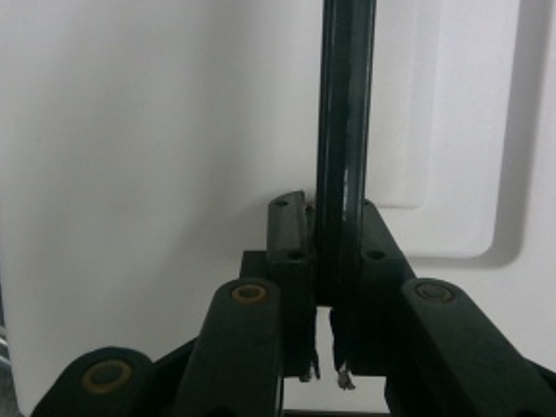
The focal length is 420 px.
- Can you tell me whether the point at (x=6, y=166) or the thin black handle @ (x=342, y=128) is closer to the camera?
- The thin black handle @ (x=342, y=128)
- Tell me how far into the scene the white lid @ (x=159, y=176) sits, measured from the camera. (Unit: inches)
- Approx. 6.4 inches
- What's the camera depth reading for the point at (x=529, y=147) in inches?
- Approx. 6.5 inches
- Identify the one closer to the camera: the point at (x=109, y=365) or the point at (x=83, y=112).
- The point at (x=109, y=365)
